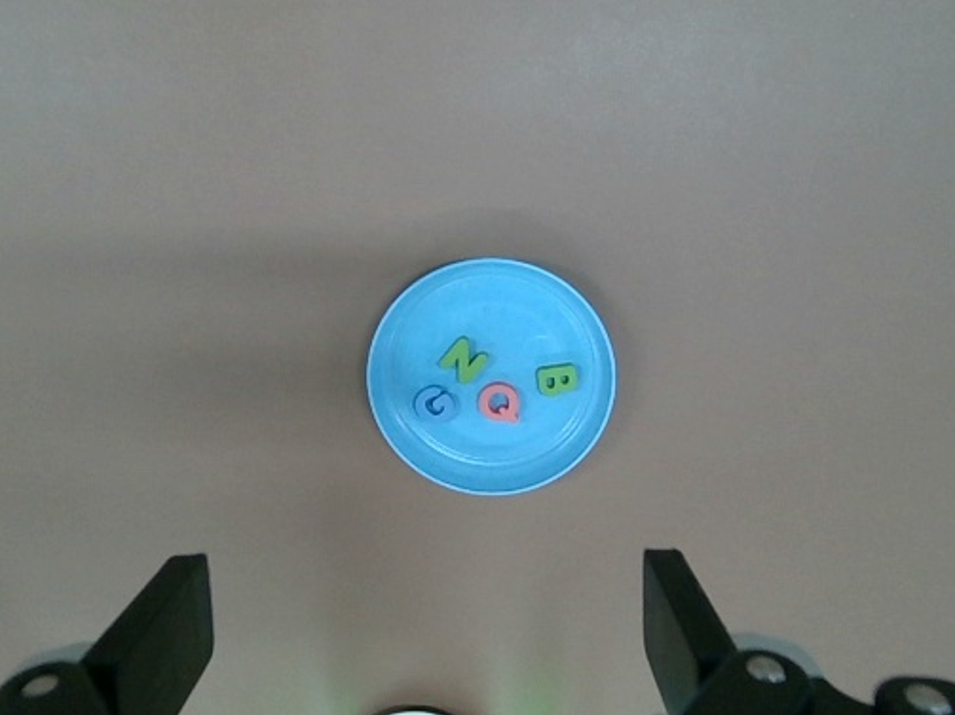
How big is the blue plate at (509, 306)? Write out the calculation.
Real span ≈ 19.8 cm
Opposite edges: (367, 377), (616, 377)
Apparent span = 616 − 367 = 249 px
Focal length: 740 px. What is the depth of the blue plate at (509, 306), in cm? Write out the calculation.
Depth = focal length × real span ÷ apparent span = 740 × 19.8 ÷ 249 = 58.8 cm
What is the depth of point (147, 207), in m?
0.59
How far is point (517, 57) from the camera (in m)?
0.55
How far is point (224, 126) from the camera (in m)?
0.57
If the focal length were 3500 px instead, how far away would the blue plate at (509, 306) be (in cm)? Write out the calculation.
Depth = focal length × real span ÷ apparent span = 3500 × 19.8 ÷ 249 = 278.3 cm
